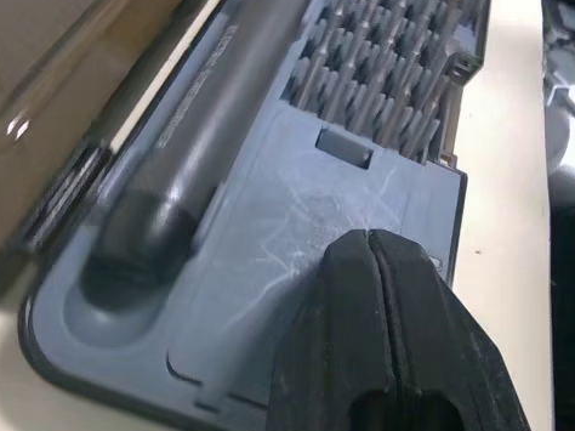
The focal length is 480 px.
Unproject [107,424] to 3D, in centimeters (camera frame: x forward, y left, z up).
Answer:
(9.0, 3.3, -3.8)

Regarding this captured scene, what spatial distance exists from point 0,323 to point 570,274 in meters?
0.254

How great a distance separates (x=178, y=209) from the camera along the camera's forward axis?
9.2 cm

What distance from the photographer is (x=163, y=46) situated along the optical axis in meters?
0.133

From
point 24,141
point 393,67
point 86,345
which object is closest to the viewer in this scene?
point 86,345

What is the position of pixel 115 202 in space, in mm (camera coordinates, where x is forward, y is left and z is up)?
(95, 33, 3)

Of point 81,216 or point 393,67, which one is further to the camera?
point 393,67

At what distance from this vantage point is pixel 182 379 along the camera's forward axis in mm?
85

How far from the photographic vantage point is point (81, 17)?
128 mm

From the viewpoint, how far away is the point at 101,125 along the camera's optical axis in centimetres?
11.6

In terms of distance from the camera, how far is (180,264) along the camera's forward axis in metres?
0.092

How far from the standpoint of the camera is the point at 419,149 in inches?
4.92

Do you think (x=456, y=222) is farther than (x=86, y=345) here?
Yes

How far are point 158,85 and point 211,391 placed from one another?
0.080m

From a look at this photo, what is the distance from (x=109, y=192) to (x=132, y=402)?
4.0 centimetres

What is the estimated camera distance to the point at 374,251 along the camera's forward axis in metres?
0.083

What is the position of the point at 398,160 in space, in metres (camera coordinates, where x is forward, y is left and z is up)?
(0.121, -0.029, 0.014)

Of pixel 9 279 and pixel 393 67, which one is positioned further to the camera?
pixel 393 67

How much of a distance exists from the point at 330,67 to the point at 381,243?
0.207 feet

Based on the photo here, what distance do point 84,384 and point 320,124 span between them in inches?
3.01

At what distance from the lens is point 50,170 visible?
0.350 feet

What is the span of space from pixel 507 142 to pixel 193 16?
0.106 metres

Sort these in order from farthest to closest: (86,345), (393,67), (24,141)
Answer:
(393,67), (24,141), (86,345)
